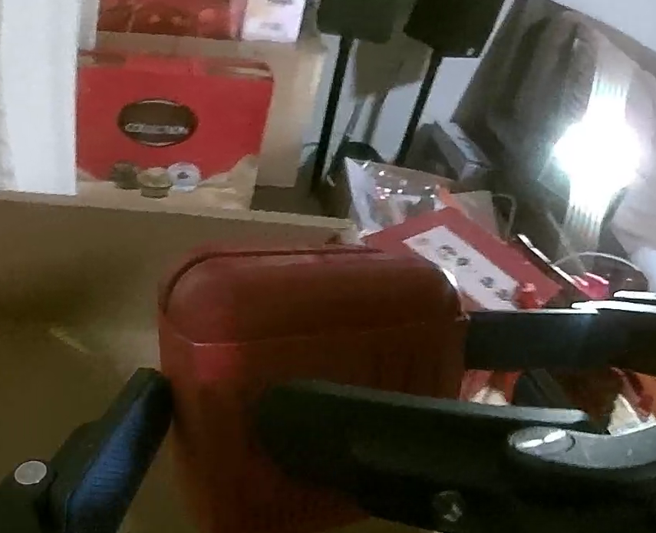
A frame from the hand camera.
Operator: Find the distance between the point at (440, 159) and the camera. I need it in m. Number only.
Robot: 1.152
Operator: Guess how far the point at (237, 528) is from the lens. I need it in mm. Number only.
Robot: 103
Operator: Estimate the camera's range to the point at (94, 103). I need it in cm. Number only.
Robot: 57.8
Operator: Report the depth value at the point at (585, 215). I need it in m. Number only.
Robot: 0.732
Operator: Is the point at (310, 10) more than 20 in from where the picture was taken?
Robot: Yes.
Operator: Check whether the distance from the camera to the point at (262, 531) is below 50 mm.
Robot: No.
